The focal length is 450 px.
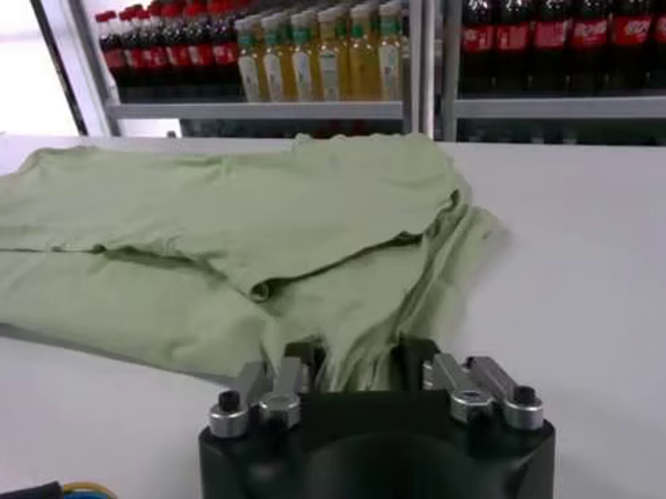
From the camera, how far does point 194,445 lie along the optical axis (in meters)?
0.206

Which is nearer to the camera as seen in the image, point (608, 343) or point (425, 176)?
point (608, 343)

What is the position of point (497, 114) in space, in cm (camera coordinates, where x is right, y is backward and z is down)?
(35.4, -95.6, -29.0)

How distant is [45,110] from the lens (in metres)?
2.327

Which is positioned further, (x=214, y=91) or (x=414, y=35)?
(x=214, y=91)

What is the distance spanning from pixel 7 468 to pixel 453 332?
226 millimetres

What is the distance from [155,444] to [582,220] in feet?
1.067

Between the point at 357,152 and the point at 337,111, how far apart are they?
0.606 metres

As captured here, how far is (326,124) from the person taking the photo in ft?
4.103

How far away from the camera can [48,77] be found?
2.221 metres

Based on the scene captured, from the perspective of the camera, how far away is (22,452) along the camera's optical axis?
0.696 ft

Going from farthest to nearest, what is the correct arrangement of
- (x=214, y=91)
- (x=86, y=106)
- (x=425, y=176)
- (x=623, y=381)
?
(x=86, y=106) > (x=214, y=91) > (x=425, y=176) > (x=623, y=381)

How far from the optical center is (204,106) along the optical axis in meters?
1.192

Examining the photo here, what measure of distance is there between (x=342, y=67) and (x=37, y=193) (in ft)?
2.432

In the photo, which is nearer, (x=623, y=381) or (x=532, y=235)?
(x=623, y=381)

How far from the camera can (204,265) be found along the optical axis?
0.328m

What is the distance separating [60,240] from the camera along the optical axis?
38.8 cm

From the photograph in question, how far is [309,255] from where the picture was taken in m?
0.321

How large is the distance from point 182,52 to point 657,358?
4.043 feet

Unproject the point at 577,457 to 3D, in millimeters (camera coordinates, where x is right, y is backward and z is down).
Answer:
(100, -178, 85)

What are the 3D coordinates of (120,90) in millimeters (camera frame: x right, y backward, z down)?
(-608, -1310, -455)

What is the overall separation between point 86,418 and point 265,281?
12.3 centimetres

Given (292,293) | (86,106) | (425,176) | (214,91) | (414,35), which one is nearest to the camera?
(292,293)
